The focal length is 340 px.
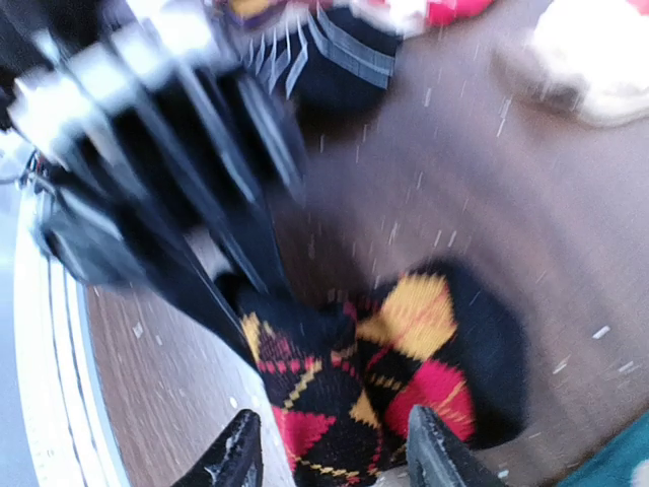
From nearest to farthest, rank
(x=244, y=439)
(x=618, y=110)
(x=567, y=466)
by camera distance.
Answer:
(x=244, y=439) < (x=567, y=466) < (x=618, y=110)

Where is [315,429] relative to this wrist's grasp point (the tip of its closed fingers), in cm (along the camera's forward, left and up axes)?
(0.6, 0.6, -0.5)

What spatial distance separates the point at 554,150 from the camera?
0.155 meters

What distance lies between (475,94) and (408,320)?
143mm

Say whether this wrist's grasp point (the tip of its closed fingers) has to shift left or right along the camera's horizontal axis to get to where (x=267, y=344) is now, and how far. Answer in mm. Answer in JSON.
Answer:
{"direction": "left", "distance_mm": 23}

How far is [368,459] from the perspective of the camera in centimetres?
9.4

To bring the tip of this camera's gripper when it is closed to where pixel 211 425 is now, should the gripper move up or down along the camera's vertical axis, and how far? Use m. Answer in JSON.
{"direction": "down", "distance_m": 0.044}

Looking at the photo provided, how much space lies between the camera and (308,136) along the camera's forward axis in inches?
8.23

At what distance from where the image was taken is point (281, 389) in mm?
108

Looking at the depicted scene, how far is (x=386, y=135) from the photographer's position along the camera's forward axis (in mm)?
191

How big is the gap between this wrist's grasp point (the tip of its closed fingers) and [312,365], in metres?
0.023

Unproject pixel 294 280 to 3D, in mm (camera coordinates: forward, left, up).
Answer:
(175, 18, -20)

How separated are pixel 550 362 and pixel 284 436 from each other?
0.372 feet

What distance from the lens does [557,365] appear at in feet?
0.396

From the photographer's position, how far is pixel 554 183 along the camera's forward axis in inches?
5.88

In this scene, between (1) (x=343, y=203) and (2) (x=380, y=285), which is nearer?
(2) (x=380, y=285)

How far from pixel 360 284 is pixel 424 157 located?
0.252ft

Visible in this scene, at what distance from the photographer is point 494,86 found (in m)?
0.181

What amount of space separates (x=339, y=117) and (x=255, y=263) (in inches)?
5.04

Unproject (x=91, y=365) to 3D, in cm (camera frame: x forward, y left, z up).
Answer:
(20.0, 17.4, -9.1)

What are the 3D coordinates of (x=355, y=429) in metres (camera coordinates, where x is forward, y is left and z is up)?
(0.099, -0.008, -0.060)

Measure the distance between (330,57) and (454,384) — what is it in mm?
192

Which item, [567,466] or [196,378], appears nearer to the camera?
[567,466]

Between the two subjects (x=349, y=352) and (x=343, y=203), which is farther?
(x=343, y=203)

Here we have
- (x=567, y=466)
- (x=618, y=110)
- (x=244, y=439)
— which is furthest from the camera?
(x=618, y=110)

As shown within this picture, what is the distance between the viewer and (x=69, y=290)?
237mm

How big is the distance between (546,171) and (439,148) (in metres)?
0.060
